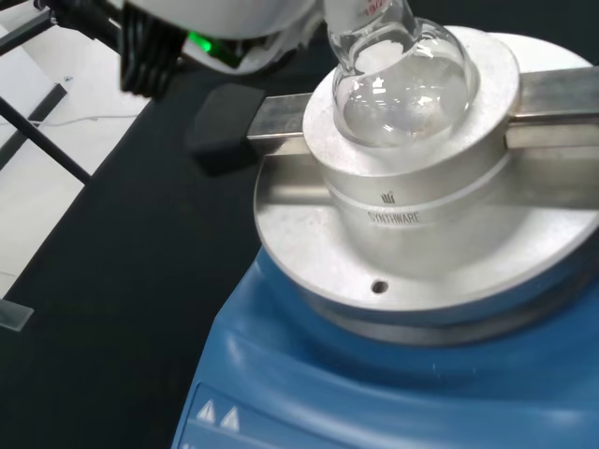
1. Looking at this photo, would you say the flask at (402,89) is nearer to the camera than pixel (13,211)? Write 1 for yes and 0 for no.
1
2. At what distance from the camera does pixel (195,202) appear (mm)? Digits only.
395
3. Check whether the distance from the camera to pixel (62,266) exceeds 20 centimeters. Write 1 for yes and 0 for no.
1
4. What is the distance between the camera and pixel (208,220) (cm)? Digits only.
37.9
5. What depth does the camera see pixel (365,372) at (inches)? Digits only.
8.9
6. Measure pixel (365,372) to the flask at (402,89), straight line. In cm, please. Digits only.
11.0
